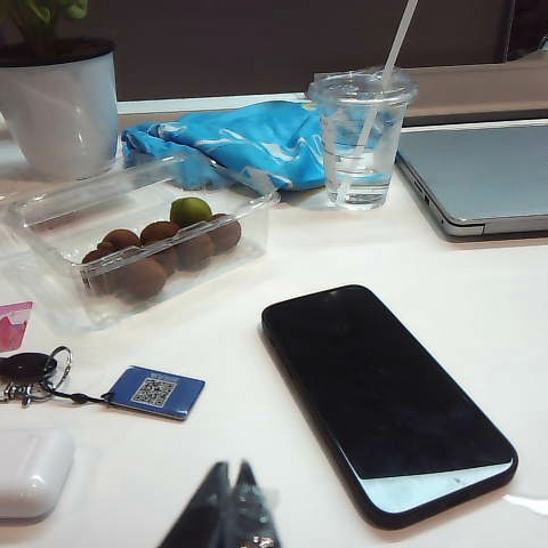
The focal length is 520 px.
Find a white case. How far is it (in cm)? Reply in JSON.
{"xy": [5, 473], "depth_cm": 23.6}
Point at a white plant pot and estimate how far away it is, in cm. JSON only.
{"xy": [58, 107], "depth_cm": 51.6}
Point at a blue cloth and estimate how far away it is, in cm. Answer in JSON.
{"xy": [266, 142], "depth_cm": 56.9}
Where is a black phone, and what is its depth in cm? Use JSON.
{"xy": [416, 450], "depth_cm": 25.3}
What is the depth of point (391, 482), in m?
0.239
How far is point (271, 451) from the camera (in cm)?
26.6
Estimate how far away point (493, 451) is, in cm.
25.2
